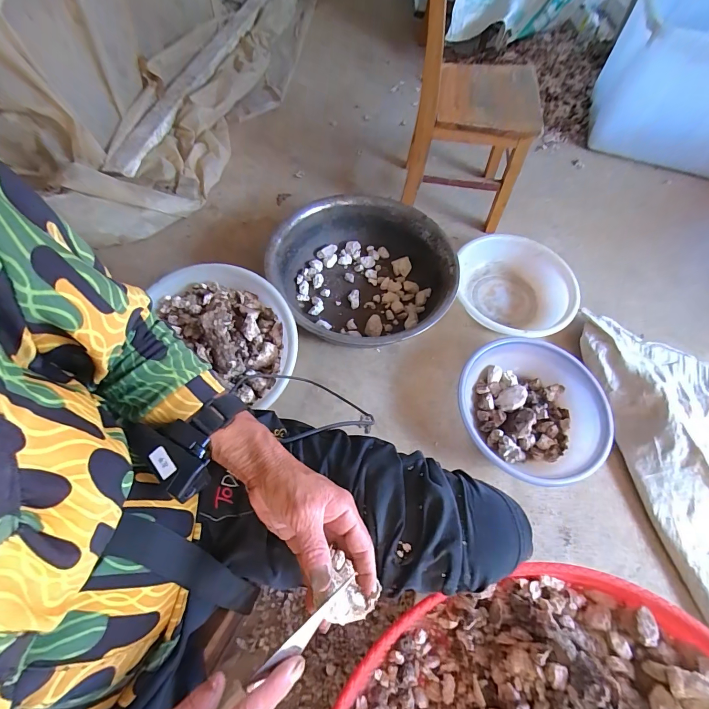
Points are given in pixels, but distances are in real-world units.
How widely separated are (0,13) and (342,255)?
0.91 m

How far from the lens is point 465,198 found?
100.6 centimetres

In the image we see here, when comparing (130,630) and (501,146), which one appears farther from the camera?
(501,146)

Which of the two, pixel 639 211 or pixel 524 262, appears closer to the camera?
pixel 524 262

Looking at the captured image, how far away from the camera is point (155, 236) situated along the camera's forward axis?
101.4 cm

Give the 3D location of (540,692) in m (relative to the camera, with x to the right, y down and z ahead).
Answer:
(0.177, 0.322, 0.338)

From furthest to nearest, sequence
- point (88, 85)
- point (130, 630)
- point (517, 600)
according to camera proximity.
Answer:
point (88, 85), point (517, 600), point (130, 630)

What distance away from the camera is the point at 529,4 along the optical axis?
53.48 inches

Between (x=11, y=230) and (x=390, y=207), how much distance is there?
35.08 inches

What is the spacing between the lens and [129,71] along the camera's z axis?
107.5 cm

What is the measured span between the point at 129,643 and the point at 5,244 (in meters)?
0.28

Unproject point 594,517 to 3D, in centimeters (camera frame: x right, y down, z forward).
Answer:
(49.0, 33.4, 72.5)

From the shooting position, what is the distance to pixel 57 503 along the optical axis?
0.18m

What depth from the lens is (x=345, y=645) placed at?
600 millimetres

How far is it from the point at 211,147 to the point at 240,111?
0.710ft

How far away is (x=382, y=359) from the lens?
87.3 cm

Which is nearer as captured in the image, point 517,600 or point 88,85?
point 517,600

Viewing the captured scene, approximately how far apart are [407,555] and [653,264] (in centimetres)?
120.4

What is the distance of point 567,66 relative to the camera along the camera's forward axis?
4.325ft

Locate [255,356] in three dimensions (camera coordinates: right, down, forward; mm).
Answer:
(-187, 4, 672)

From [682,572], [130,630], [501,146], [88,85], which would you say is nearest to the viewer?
[130,630]

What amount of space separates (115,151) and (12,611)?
50.24 inches

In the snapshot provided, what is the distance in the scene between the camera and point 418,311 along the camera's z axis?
2.996ft
